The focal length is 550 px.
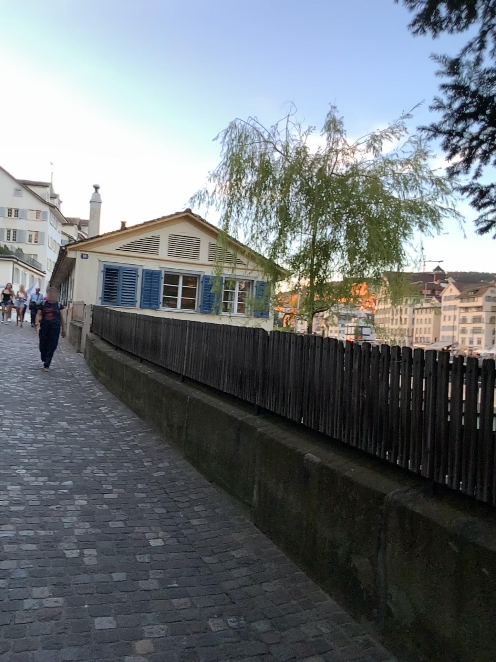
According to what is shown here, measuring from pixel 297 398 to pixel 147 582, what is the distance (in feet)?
4.68

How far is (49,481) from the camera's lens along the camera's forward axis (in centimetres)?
417

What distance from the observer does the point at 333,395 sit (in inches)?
129

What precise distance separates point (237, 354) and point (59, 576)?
2.14 m

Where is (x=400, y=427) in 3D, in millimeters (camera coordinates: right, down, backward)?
(751, 503, -2691)

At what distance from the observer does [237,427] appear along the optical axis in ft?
13.9

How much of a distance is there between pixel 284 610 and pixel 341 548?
42 centimetres

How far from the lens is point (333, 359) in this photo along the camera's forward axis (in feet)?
10.8

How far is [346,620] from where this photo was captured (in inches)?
106

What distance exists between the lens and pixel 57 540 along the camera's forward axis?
10.6 feet

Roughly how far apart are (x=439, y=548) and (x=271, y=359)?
1.95 meters

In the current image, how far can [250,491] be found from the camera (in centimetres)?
391

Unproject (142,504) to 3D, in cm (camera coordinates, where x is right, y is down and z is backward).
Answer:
(-76, 130, -396)

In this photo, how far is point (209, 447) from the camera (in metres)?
4.68

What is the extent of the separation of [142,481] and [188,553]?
1263 millimetres

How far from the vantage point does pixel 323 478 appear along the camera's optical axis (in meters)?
3.08

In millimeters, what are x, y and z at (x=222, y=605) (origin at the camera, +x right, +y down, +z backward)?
(-125, 1412, -2762)

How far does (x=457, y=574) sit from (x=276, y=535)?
1519 mm
